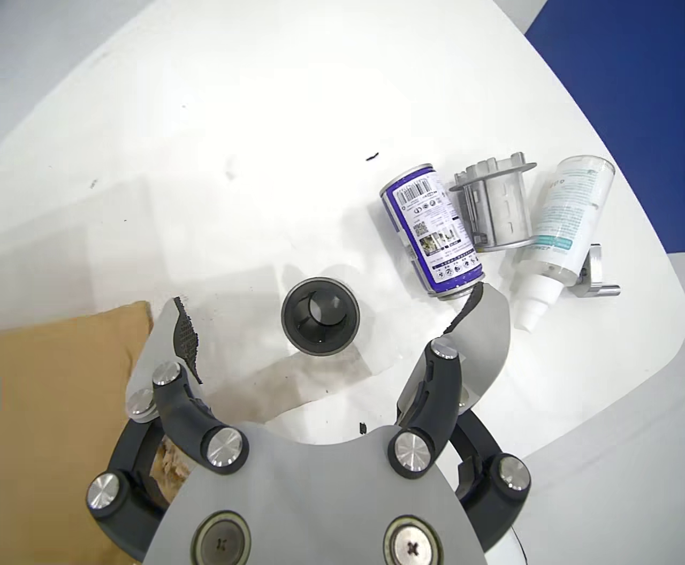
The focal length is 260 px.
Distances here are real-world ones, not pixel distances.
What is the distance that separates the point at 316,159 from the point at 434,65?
0.139 m

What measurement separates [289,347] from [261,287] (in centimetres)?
6.2

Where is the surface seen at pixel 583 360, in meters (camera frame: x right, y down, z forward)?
(0.221, 0.072, 0.204)

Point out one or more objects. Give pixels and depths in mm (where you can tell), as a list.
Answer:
- can (431, 230): 180 mm
- black cup (319, 318)

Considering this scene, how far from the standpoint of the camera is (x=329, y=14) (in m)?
0.236

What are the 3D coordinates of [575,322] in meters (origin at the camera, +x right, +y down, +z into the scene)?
(0.213, 0.039, 0.205)

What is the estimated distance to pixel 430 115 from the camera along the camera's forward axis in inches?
8.77

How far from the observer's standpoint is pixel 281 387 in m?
0.241

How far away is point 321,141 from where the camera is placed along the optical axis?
0.776ft

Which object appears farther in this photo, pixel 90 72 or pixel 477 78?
pixel 90 72

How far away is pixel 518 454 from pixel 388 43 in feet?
1.281

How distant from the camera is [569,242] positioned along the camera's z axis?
0.172 m

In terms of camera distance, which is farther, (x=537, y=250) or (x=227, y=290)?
(x=227, y=290)

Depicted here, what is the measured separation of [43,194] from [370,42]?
0.386 metres

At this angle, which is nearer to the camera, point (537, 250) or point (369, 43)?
point (537, 250)

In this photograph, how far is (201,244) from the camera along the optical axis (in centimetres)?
25.2

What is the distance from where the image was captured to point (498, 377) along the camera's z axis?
0.700ft

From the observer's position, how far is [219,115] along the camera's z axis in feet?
0.823
